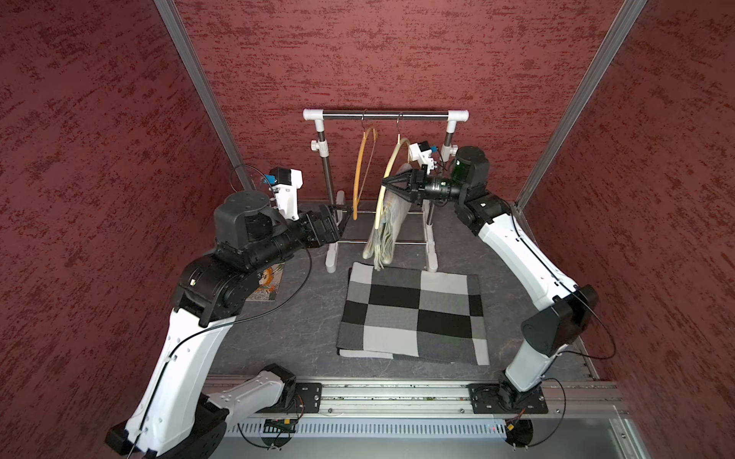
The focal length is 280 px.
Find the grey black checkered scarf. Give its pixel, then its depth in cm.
(435, 316), 89.8 cm
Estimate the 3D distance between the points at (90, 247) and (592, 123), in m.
1.33
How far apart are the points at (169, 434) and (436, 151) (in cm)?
67.7
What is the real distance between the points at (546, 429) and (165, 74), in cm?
136.7
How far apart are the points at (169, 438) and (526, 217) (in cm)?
133.9
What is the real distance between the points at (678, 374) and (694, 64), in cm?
67.9
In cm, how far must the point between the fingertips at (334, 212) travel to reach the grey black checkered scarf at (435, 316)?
54.1
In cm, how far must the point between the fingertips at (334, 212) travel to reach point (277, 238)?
15.0
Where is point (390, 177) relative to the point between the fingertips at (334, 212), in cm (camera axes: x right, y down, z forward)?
11.8, -8.8, 9.5
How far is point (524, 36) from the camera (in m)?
0.77
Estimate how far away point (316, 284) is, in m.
0.98
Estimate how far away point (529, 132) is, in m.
1.01
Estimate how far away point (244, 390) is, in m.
0.54
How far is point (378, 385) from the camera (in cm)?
79.0
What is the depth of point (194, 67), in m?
0.82
